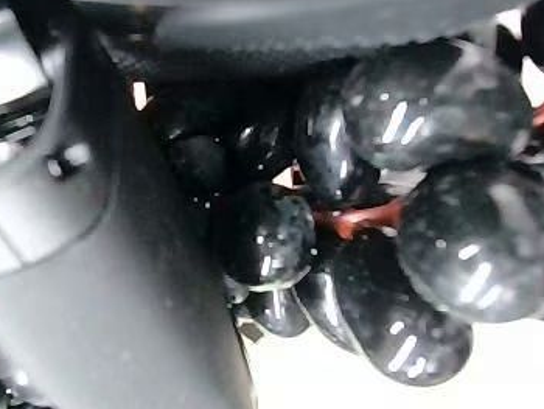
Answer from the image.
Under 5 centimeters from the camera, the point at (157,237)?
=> no
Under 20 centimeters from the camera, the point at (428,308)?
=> yes
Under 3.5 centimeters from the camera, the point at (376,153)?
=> no
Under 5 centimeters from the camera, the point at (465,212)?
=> no
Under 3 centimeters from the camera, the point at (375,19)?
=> no
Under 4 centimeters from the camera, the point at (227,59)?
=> no
